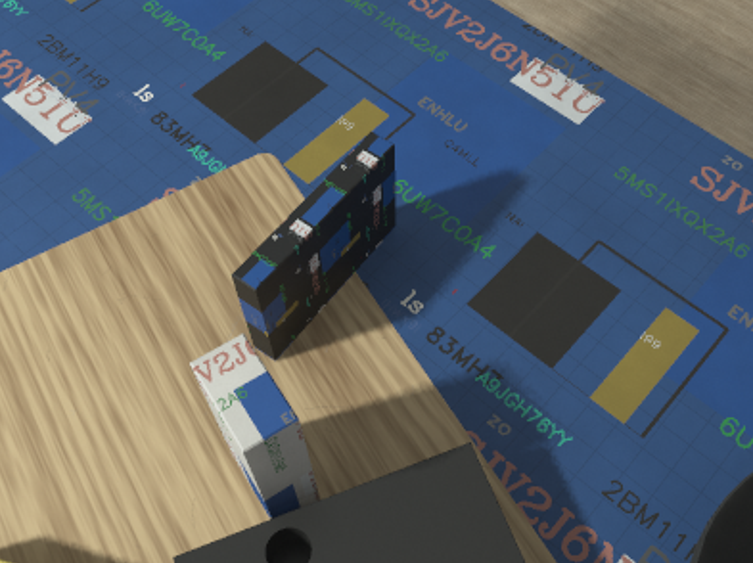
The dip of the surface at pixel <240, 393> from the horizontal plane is 0°.
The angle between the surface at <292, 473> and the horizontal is 90°.
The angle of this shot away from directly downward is 31°.
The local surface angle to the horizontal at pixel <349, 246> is 90°.
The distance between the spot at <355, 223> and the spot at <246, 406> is 0.15 meters.
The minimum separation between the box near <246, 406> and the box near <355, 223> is 0.04 meters.
